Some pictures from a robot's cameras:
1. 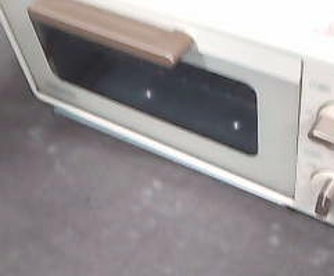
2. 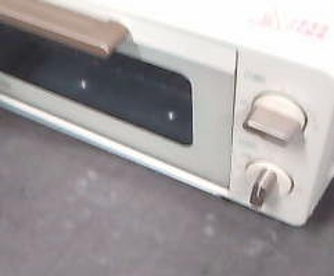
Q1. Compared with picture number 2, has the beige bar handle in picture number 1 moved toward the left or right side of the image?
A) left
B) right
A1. B

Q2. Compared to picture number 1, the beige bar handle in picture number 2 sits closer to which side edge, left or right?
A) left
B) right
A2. A

